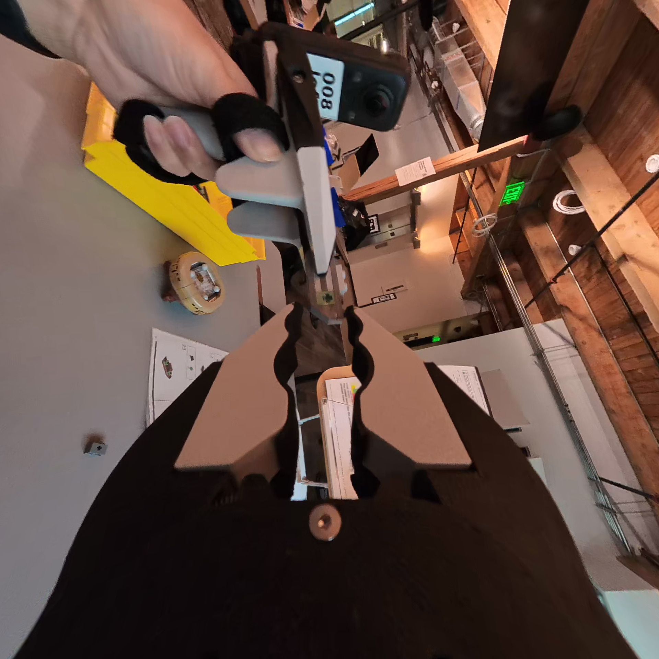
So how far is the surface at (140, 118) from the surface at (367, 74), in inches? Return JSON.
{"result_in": 5.9}
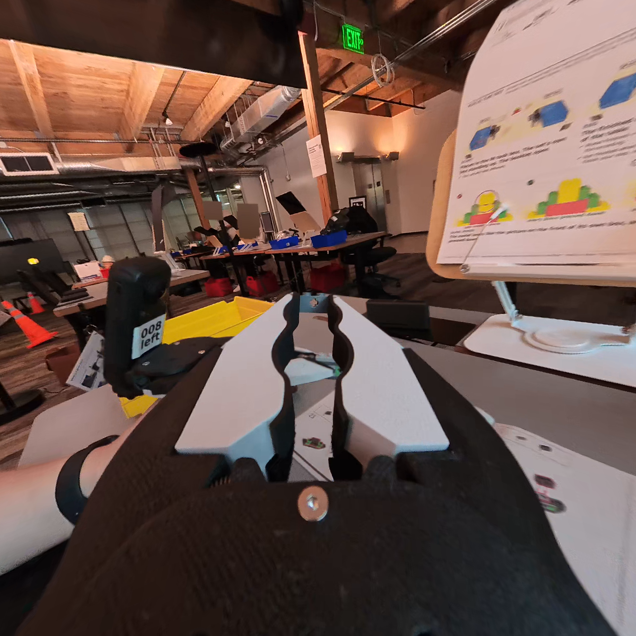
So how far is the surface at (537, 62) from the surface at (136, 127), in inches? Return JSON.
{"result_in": 249.2}
